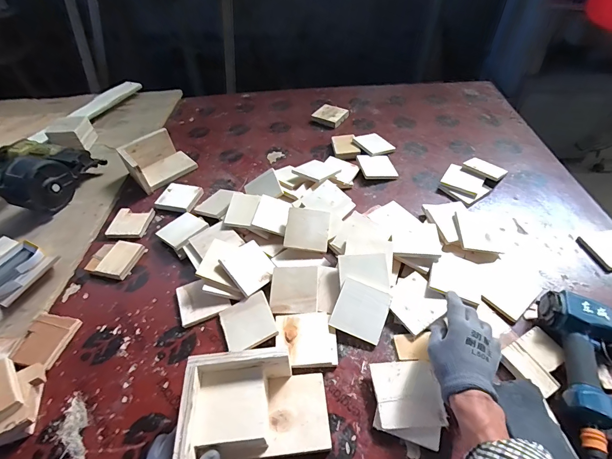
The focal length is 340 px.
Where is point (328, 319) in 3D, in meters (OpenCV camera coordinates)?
(0.038, 0.158, 0.586)

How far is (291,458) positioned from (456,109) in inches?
41.47

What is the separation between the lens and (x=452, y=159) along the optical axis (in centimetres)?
90.8

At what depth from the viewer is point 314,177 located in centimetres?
80.1

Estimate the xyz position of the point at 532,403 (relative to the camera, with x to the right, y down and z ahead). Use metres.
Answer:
(0.318, 0.245, 0.472)

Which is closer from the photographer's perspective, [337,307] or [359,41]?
[337,307]

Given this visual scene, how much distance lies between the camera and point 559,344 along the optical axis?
53.0 centimetres

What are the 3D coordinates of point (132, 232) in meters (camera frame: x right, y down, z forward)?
(-0.389, 0.007, 0.756)

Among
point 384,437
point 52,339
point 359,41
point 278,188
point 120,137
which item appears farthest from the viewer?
point 359,41

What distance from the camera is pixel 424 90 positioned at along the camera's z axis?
116.7 cm

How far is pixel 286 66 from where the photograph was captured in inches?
84.33

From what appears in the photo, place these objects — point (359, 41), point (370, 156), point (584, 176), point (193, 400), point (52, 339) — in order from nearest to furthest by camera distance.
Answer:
point (193, 400) < point (52, 339) < point (370, 156) < point (584, 176) < point (359, 41)

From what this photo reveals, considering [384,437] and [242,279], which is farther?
[242,279]

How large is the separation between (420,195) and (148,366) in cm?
67.3

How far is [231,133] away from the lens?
101.9 centimetres

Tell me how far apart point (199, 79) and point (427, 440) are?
1997 mm

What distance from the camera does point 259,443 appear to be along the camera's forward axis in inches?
18.03

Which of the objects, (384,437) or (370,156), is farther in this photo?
(370,156)

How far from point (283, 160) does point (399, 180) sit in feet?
1.050

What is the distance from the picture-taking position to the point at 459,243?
0.670 m

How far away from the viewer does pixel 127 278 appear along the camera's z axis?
2.231ft

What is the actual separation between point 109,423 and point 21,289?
34.5 cm

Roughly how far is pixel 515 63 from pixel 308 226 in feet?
4.986
